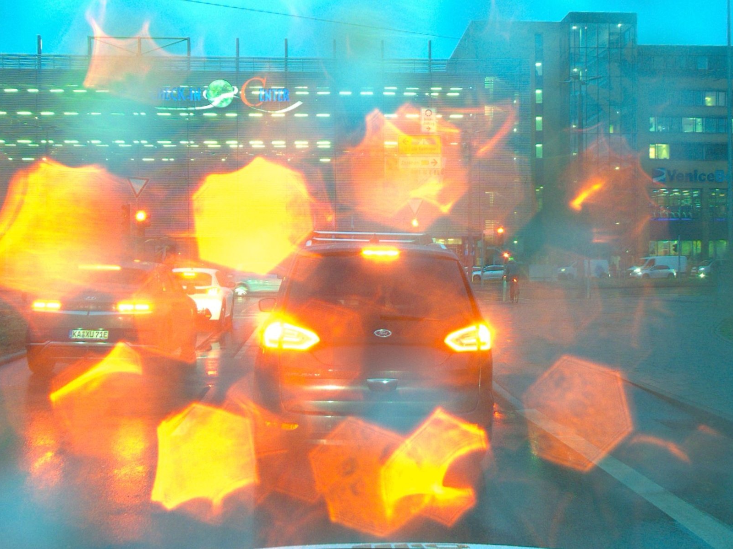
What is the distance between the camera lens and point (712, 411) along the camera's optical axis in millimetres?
7896

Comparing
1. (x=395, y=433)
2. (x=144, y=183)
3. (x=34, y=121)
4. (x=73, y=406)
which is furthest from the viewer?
(x=34, y=121)

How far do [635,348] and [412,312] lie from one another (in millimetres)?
8696

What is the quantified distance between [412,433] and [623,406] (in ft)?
14.3

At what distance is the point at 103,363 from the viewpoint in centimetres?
1004

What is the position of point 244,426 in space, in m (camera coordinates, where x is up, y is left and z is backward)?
(-0.99, 0.83, -5.05)

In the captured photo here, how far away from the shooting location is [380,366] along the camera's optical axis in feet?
16.6

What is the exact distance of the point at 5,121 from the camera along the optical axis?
263 feet

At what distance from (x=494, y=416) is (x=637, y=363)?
6659 millimetres

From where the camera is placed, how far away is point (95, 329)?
1006cm

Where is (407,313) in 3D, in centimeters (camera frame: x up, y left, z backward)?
(-26, -28, -509)

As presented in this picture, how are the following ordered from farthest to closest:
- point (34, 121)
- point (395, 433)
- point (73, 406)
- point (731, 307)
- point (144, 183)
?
point (34, 121) → point (144, 183) → point (731, 307) → point (73, 406) → point (395, 433)

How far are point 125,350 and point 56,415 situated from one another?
1.19 metres

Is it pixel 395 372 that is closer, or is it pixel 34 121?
pixel 395 372

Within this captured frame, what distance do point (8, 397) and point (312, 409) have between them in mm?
6362

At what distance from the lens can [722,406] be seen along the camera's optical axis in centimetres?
801

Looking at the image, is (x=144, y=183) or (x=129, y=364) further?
(x=144, y=183)

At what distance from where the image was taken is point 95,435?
9.96 m

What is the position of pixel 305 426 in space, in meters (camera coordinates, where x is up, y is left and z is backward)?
(-0.95, 0.40, -4.88)

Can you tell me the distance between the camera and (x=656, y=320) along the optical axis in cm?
1757

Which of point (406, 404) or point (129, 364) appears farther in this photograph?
point (129, 364)

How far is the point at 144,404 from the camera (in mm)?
8293

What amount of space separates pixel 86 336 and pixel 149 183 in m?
16.9
